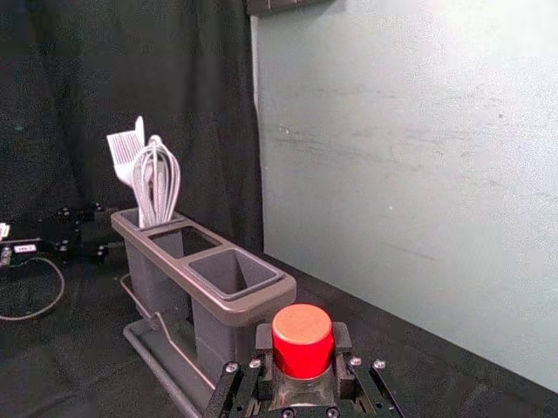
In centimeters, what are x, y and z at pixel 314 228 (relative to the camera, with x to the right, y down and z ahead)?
(9.9, 5.3, 95.5)

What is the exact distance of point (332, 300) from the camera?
0.50m

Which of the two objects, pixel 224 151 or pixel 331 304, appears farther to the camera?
pixel 224 151

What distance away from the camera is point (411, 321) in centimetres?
80.6

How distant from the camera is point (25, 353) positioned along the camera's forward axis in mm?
397

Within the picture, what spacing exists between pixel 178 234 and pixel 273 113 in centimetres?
69.5

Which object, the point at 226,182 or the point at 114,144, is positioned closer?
the point at 114,144

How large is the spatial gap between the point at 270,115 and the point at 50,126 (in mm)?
537

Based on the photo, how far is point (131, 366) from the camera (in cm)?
38.0

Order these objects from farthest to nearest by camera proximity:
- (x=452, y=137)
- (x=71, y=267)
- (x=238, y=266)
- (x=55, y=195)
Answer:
(x=55, y=195) > (x=452, y=137) > (x=71, y=267) > (x=238, y=266)

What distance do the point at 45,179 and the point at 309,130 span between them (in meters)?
0.64

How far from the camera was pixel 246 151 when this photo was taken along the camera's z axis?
998mm

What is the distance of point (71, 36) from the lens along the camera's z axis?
29.22 inches

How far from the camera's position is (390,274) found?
0.82 metres

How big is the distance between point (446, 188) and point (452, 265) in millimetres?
162

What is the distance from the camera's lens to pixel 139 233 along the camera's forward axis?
1.047ft

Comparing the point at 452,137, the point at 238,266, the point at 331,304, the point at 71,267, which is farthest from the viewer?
the point at 452,137

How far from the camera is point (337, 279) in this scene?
3.086ft

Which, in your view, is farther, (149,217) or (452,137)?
(452,137)

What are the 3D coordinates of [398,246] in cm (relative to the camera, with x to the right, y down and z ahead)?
(27.3, 8.5, 78.4)

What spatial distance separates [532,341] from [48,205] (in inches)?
41.85

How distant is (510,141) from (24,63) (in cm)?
93.7

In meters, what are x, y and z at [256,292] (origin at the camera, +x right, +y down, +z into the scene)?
(-0.015, 0.055, 0.231)
